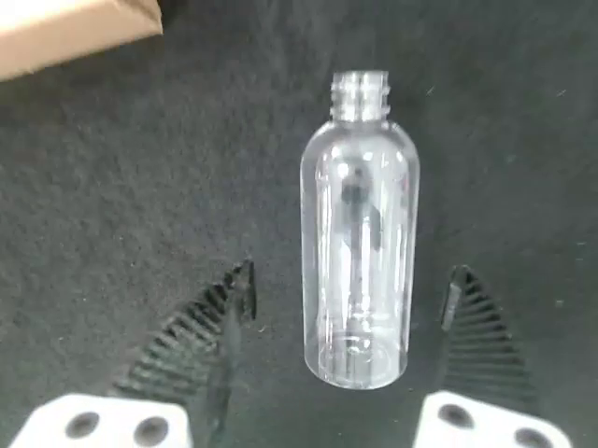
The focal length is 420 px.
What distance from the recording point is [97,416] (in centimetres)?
7.5

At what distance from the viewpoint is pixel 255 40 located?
157 mm

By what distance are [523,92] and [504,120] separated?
0.48 inches

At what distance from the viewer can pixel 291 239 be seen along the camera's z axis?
0.589 feet

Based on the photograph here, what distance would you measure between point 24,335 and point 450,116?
0.205 m

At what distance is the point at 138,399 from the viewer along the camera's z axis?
0.079 metres

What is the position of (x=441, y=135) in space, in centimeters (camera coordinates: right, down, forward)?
(5.8, -3.3, 16.7)

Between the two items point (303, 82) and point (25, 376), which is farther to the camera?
point (25, 376)

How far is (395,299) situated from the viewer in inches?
6.04

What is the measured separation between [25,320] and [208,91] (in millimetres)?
130

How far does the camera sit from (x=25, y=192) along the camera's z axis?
172 mm

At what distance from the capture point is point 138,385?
0.273 ft

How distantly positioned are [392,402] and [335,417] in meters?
0.028

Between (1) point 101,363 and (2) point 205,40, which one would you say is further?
(1) point 101,363

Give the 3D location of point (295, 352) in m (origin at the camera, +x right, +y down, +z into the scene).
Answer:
(0.001, 0.061, 0.195)

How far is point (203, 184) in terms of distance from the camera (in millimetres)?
172

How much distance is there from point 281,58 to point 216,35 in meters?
0.025

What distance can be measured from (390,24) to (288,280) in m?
0.109

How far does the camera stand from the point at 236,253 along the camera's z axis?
0.594ft

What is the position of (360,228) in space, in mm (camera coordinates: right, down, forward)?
(22, 3, 143)
